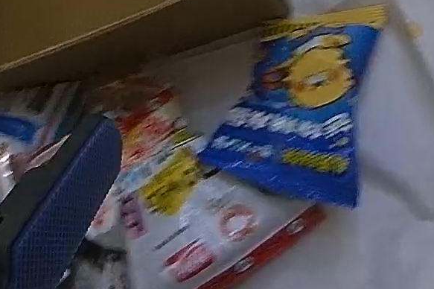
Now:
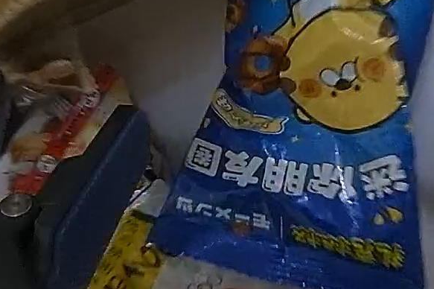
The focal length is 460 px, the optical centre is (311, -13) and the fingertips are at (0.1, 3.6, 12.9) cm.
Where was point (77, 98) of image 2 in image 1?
[147, 98]
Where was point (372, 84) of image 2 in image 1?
[334, 81]
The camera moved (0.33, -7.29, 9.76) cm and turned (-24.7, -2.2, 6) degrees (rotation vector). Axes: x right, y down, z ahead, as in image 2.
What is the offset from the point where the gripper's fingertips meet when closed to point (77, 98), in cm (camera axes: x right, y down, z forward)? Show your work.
Match in image 1: (147, 98)
Lens distortion: noticeable, but triangulation still works here
With the camera's turn undone = (147, 98) rotated by (24.7, 2.2, -6) degrees = (171, -88)
Parallax in y = -88 − 98 = -186 px
Pixels from centre = -88 − (-13) = -75 px
Depth = (focal length × move down − pixels from centre × move ahead) / parallax = (460 × (-7.29) − (-75) × 9.76) / (-186) = (-3353.4 − (-732)) / (-186) = -2621.4 / (-186) = 14.1 cm
Right of the camera ≈ -8.1 cm
Down from the camera ≈ 3.9 cm
Offset = (right, down, depth) − fingertips = (-8.1, 3.9, 14.1) − (0.1, 3.6, 12.9) = (-8.2, 0.3, 1.2) cm
Between the fingers? no
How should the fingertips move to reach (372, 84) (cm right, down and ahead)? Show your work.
Match in image 1: (334, 81)
Lens distortion: small
With the camera's turn undone = (334, 81) rotated by (24.7, 2.2, -6) degrees = (351, -124)
Parallax in y = -124 − 84 = -208 px
Pixels from centre = -124 − (-13) = -111 px
Depth = (focal length × move down − pixels from centre × move ahead) / parallax = (460 × (-7.29) − (-111) × 9.76) / (-208) = (-3353.4 − (-1083.36)) / (-208) = -2270.04 / (-208) = 10.9 cm
Right of the camera = (x − centre x) × depth / focal length = (372 − 311) × 10.9 / 460 = 1.4 cm
Down from the camera = (y − centre y) × depth / focal length = (84 − (-13)) × 10.9 / 460 = 2.3 cm
Offset = (right, down, depth) − fingertips = (1.4, 2.3, 10.9) − (0.1, 3.6, 12.9) = (1.3, -1.3, -2.0) cm
Between the fingers? maybe
